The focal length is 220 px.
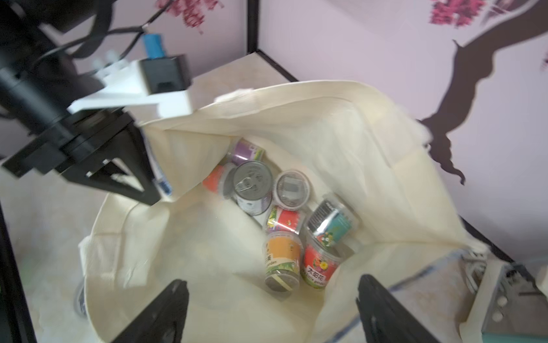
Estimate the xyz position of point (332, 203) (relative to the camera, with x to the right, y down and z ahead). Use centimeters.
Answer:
(9.5, 4.7, 35.4)

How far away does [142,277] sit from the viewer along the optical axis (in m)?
0.280

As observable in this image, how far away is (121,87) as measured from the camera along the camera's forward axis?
183 millimetres

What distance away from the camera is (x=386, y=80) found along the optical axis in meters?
0.496

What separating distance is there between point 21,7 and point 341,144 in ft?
0.966

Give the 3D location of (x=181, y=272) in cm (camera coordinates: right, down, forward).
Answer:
(-15.5, 15.8, 36.9)

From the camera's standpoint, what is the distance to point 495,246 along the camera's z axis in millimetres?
487

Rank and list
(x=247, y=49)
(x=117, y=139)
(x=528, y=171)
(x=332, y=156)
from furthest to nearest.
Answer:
(x=247, y=49), (x=528, y=171), (x=332, y=156), (x=117, y=139)

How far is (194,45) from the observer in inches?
25.21

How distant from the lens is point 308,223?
374mm

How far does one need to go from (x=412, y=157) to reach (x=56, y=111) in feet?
0.952

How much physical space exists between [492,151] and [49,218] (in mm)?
857

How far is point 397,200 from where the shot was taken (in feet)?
0.649

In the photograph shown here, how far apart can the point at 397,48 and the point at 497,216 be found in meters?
0.393

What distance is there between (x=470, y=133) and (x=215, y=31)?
0.693m

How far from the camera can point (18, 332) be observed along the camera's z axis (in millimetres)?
331

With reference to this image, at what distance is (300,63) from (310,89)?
504 mm

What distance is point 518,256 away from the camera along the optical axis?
0.467 meters

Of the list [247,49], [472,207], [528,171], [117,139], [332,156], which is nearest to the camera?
[117,139]

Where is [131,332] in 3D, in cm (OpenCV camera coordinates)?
(-4.3, 4.5, 6.7)

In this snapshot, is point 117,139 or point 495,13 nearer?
point 117,139

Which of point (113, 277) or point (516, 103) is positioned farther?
point (516, 103)
